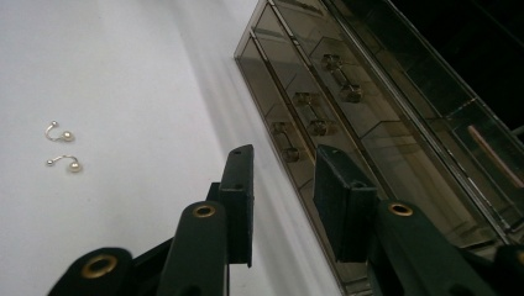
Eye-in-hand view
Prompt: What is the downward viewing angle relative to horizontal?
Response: 46°

